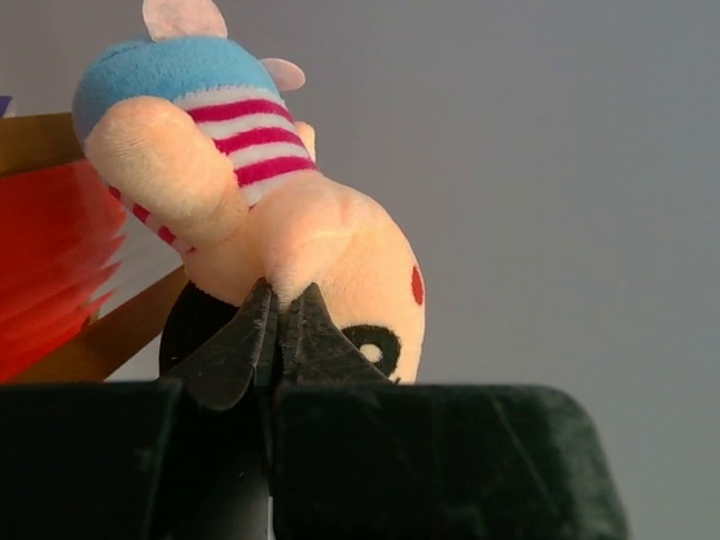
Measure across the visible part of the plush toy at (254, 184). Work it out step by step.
Real size ≈ 14.1 cm
Endpoints: (126, 42), (418, 367)
Apparent size = √((418 − 126)² + (367 − 42)²) = 437 px
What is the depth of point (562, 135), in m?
0.323
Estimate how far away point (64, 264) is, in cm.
22.3
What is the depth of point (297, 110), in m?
0.343
